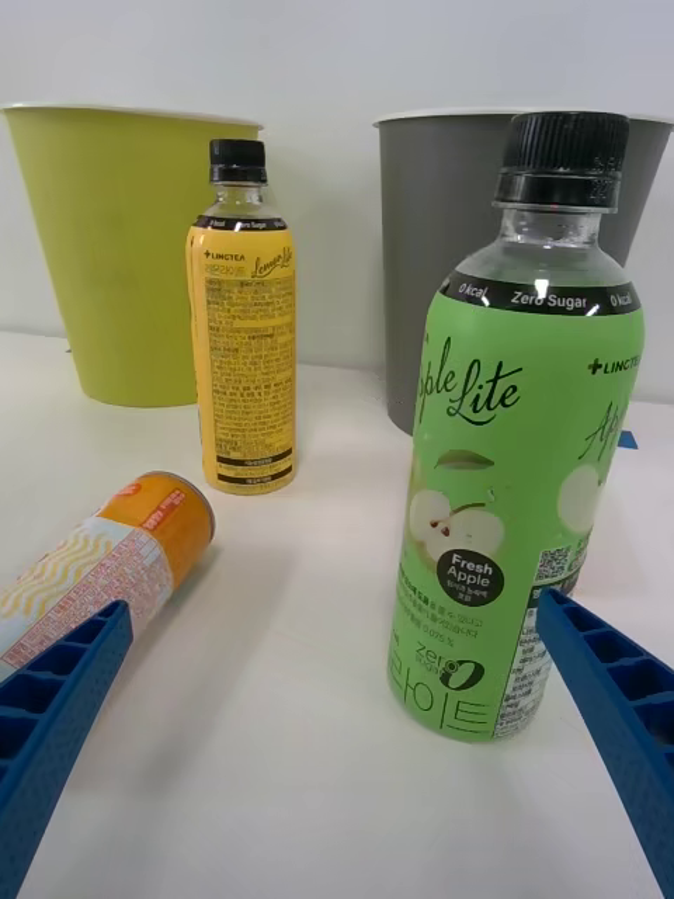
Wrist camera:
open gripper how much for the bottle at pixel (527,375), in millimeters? 58 millimeters
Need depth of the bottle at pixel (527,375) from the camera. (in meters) 0.142 meters
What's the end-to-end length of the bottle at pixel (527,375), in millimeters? 203 millimeters
